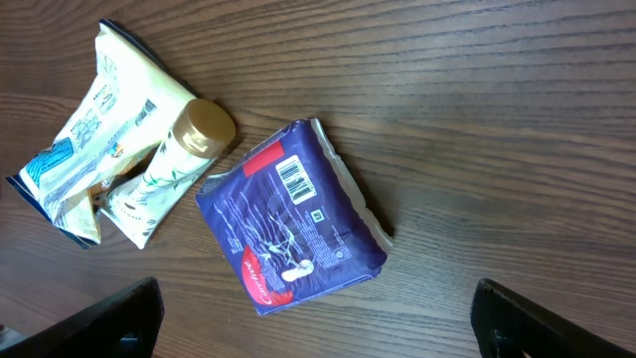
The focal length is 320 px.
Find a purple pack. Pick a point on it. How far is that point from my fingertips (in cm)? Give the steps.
Where the fingertips would meet: pixel (314, 295), depth: about 9.5 cm
Purple pack: pixel (301, 235), depth: about 24.0 cm
Ahead = object depth - fingertip depth = 24.0 - 9.5 = 14.5 cm
Right of the fingertips: about -1.0 cm
Down from the fingertips: about 0.8 cm
Distance = sqrt(ahead^2 + right^2 + down^2) = sqrt(14.5^2 + (-1.0)^2 + 0.8^2) = 14.6 cm
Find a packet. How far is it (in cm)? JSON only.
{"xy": [120, 122], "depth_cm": 31.3}
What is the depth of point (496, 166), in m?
0.235
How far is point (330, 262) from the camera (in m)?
0.241
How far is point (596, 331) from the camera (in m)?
0.238
